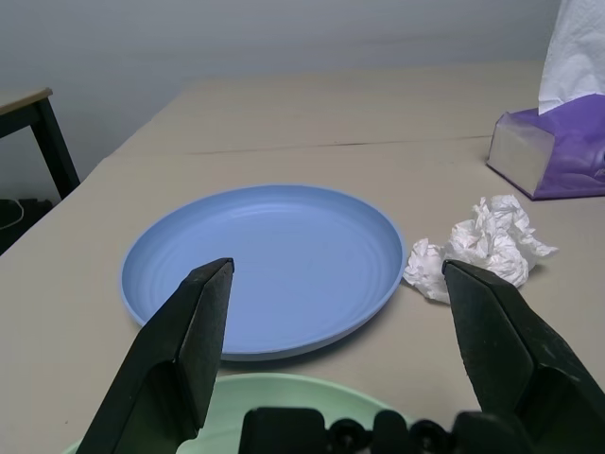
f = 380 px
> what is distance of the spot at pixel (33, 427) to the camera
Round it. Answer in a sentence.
The distance from the camera to the spot at pixel (33, 427) is 18 centimeters.
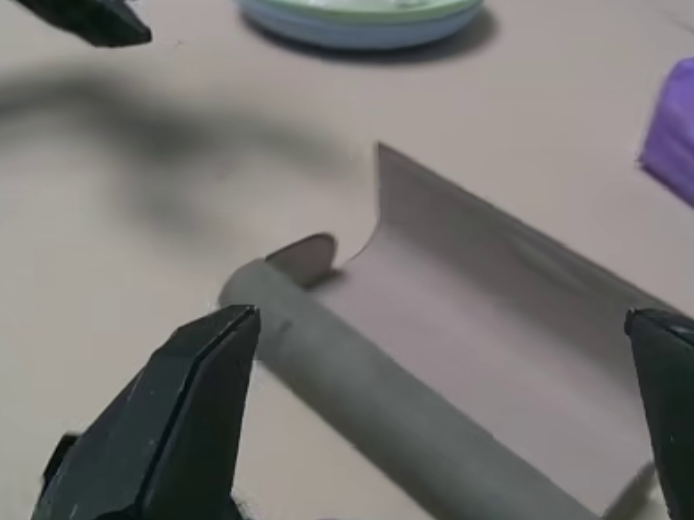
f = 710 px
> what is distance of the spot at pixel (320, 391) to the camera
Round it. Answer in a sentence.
The distance from the camera to the spot at pixel (320, 391) is 24 centimeters.
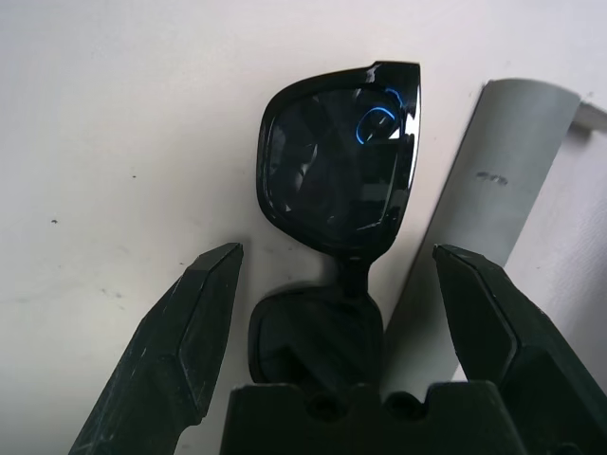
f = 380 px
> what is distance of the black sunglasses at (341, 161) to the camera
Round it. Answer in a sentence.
The distance from the camera to the black sunglasses at (341, 161) is 12 centimeters.
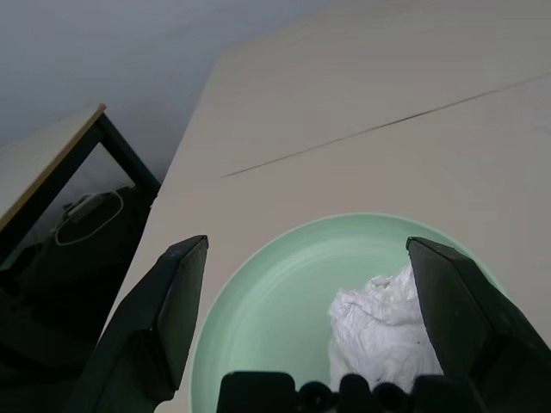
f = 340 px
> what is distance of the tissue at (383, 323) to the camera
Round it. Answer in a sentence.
The distance from the camera to the tissue at (383, 323) is 17 centimeters.
